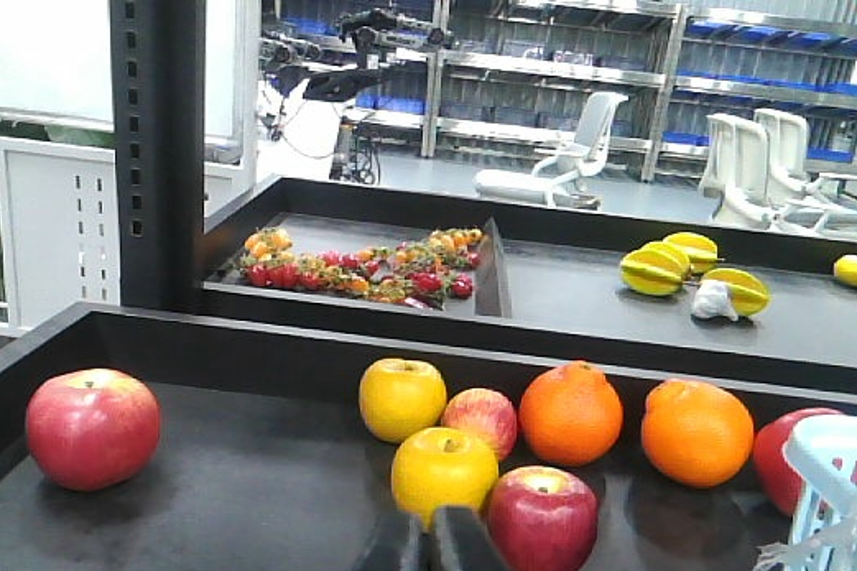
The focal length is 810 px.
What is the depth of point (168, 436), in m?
0.730
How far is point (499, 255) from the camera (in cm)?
128.1
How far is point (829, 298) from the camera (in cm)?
142.8
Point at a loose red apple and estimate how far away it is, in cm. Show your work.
Pixel: (545, 522)
Edge pixels: (485, 516), (596, 532)
Size in the image = √((596 − 485)² + (532 − 516)²) = 112 px
Physical size ≈ 7.8 cm
Distance = focal length × physical size / size in the image = 810 × 7.8 / 112 = 56.4 cm
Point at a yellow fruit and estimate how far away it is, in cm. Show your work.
Pixel: (446, 474)
Edge pixels: (392, 488), (497, 455)
Size in the image = √((497 − 392)² + (488 − 455)²) = 110 px
Physical size ≈ 8.6 cm
Distance = focal length × physical size / size in the image = 810 × 8.6 / 110 = 63.3 cm
